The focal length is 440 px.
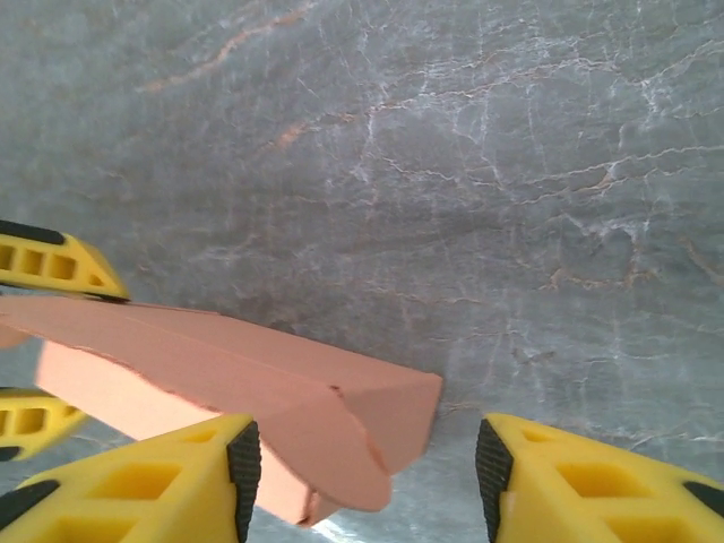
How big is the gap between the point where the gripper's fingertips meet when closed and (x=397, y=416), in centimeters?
8.1

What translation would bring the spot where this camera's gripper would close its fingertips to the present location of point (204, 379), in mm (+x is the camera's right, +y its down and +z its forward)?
(-51, 0, 45)

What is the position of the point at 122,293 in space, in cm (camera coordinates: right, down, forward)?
(-12.1, 1.3, 21.8)

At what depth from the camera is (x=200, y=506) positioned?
0.064 meters

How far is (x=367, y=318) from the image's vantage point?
0.245m

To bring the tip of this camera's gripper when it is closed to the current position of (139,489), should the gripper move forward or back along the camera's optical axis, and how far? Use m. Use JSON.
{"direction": "back", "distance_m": 0.022}

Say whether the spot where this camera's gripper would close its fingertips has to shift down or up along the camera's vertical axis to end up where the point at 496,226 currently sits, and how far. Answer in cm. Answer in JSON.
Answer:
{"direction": "up", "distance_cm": 5.6}

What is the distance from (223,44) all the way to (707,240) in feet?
1.151

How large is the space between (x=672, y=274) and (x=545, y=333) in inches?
2.30

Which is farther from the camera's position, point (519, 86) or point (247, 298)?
point (247, 298)

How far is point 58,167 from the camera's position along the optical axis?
41.2 cm

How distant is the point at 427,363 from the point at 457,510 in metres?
0.068

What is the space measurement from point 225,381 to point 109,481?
7.2 cm

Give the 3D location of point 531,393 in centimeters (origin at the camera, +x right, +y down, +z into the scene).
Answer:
(7.5, 5.7, 20.2)

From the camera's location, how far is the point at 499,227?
8.88 inches

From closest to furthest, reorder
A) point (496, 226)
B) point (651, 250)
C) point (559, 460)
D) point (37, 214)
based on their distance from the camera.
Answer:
point (559, 460) < point (651, 250) < point (496, 226) < point (37, 214)

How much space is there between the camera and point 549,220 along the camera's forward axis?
216mm

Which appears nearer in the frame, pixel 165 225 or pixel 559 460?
pixel 559 460

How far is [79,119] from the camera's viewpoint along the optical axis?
0.416 meters

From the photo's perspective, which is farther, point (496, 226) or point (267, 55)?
point (267, 55)

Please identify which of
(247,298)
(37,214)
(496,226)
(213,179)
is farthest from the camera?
(37,214)

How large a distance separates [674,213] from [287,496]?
0.640ft

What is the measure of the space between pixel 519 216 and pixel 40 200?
431 millimetres

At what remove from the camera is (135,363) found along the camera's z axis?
5.44 inches

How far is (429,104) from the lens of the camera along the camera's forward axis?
0.259 m

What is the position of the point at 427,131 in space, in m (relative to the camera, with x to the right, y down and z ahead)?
(0.035, -0.079, 0.256)

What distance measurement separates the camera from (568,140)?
0.725 feet
